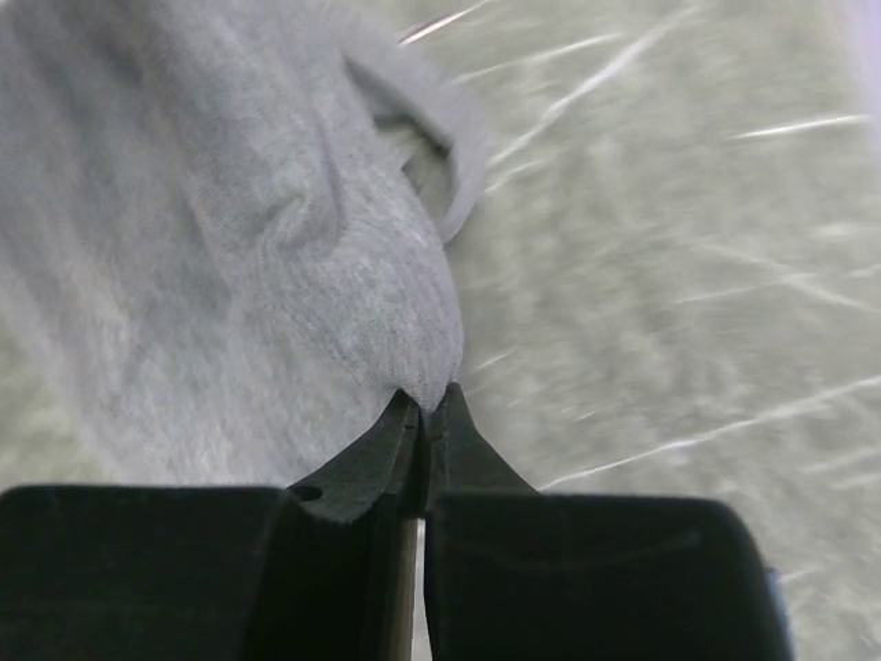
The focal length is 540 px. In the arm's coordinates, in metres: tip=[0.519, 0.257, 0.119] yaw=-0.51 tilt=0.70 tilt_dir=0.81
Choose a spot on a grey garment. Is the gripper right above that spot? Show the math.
Grey garment: pixel (227, 288)
Going straight down, the gripper lands at: (397, 326)
Offset right in the image ≈ -0.068 m
Offset up in the image ≈ 0.021 m
Image right, in the arm's axes = (cos(yaw), sin(yaw)) = (cos(-0.51), sin(-0.51)) = (0.873, -0.488)
Image up, in the arm's axes = (-sin(yaw), cos(yaw)) = (0.488, 0.873)
Move = offset right · image right + offset up · image up = -0.068 · (0.873, -0.488) + 0.021 · (0.488, 0.873) = (-0.049, 0.052) m
Goal = tip + move = (0.519, 0.257) + (-0.049, 0.052) = (0.470, 0.309) m
Distance to move = √((-0.049)² + 0.052²) = 0.071 m
Lined up (within 0.02 m)? 0.071 ≥ 0.02, so no
